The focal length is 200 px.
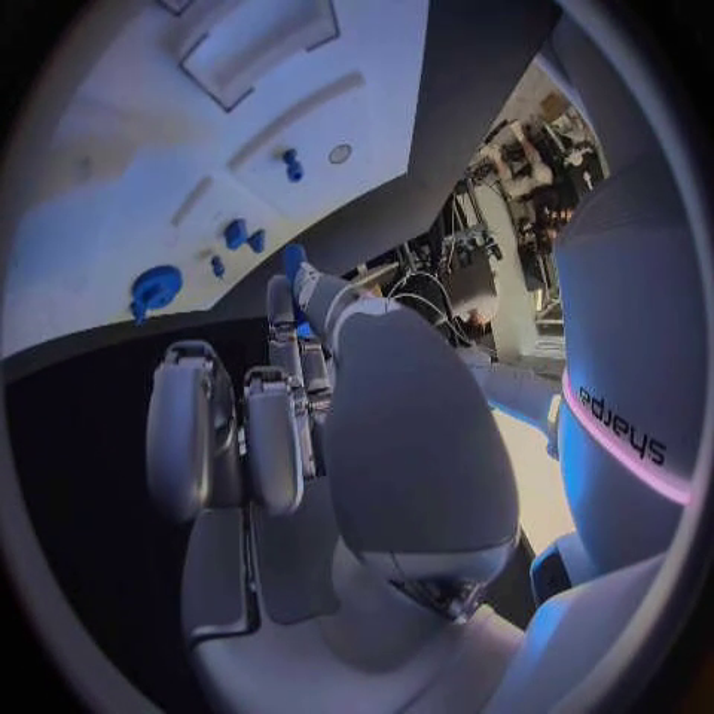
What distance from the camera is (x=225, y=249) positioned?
0.655 feet

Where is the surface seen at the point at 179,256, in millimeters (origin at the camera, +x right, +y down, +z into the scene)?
(-186, -85, 156)

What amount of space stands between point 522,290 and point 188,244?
362.9cm

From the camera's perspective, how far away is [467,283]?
134.9 cm

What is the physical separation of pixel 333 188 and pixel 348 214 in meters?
0.092

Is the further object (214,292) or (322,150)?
(214,292)

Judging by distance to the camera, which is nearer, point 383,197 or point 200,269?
point 200,269

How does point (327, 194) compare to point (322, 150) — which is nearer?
point (322, 150)

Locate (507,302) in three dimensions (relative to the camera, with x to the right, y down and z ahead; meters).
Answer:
(2.335, -0.638, 2.456)

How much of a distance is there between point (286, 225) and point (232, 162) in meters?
0.126

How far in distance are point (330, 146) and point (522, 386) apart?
18.56 inches

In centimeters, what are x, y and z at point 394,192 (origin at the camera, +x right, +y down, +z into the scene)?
(6.8, -21.3, 28.2)

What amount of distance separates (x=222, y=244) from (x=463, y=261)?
62.87 inches

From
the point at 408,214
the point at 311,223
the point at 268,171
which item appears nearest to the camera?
the point at 268,171

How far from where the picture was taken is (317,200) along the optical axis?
213 millimetres

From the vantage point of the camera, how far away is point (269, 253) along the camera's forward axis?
28.1cm

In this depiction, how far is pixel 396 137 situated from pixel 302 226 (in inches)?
6.20

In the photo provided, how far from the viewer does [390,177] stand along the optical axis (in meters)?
0.234

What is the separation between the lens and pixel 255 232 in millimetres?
201

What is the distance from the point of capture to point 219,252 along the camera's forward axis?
0.644 feet

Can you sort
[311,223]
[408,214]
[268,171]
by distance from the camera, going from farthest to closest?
[408,214], [311,223], [268,171]

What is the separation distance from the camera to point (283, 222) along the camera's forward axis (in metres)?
0.221

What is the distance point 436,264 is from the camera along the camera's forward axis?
70.2 centimetres
